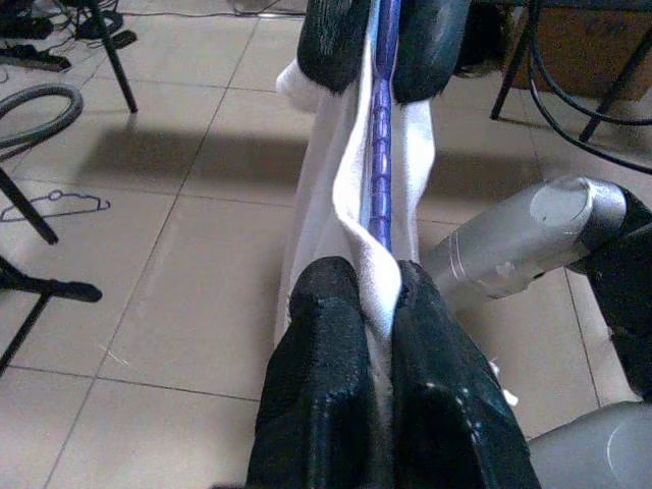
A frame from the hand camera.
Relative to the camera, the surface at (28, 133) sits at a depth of 49.9 in.
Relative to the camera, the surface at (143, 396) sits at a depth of 35.0 in.
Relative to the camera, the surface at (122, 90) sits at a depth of 52.4 in.
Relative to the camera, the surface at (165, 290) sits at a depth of 40.7 in.
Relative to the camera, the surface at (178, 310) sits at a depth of 39.7 in.
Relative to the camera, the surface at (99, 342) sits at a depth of 37.2 in.
